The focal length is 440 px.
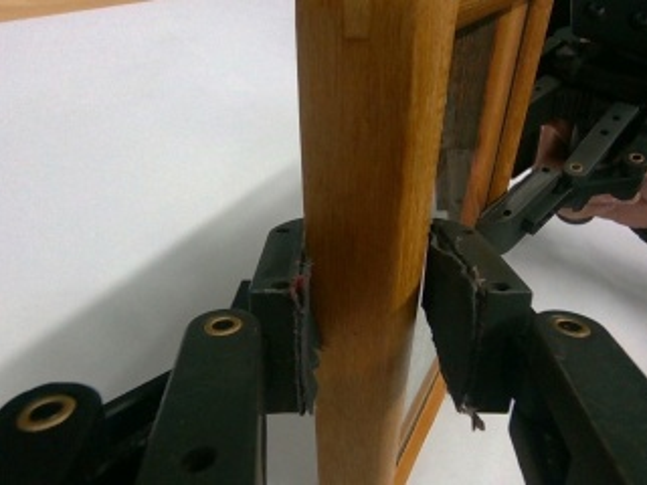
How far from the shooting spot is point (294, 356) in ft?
0.251

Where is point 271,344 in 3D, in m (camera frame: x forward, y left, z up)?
(0.076, 0.009, -0.018)

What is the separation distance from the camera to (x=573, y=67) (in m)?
0.201

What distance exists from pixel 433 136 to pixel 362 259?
0.082 ft

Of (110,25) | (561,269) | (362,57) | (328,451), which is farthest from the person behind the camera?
(110,25)

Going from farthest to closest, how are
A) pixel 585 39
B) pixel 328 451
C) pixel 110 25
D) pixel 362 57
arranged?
pixel 110 25, pixel 585 39, pixel 328 451, pixel 362 57

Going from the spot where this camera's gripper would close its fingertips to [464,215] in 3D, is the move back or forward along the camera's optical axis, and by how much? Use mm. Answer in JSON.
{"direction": "forward", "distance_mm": 53}

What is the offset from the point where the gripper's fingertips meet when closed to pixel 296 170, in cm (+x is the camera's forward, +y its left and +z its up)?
(18.0, 2.9, 5.0)

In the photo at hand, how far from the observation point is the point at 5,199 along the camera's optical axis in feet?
0.684

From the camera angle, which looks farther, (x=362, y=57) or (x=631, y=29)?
(x=631, y=29)

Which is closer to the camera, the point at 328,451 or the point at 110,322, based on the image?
the point at 328,451

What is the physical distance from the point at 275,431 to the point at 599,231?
32.5 cm

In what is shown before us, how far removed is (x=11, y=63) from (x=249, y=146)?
0.519ft

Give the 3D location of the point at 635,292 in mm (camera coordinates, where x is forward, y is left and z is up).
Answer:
(316, -229, -36)

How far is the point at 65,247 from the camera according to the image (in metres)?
0.200

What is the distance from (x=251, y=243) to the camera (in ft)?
0.773

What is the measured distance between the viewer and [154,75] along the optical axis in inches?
12.56

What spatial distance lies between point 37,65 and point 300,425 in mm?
282

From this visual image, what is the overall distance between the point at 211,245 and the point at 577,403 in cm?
19.5

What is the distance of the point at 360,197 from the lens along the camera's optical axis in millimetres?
75

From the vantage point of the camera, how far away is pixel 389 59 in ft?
0.205

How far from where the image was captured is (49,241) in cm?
20.0

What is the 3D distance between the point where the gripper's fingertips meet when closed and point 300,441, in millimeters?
100

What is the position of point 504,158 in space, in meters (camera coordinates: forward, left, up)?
(0.181, -0.075, 0.035)

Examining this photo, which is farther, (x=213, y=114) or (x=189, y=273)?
(x=213, y=114)

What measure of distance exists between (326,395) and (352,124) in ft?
0.201

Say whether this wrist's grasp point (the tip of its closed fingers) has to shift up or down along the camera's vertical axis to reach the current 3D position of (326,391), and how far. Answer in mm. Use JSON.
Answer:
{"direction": "down", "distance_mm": 31}
